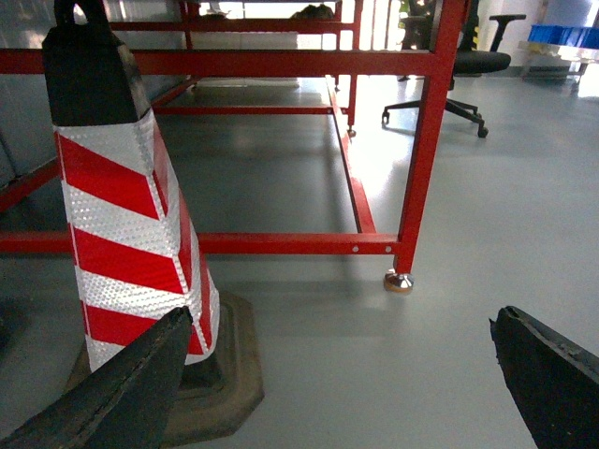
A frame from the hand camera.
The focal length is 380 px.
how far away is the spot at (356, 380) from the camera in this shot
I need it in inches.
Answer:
29.7 inches.
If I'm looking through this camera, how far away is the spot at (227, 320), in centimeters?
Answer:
83.7 centimeters.
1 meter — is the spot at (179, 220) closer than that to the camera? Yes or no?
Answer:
Yes.
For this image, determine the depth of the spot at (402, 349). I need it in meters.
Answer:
0.826 meters.
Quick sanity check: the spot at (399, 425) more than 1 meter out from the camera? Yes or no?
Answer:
No.
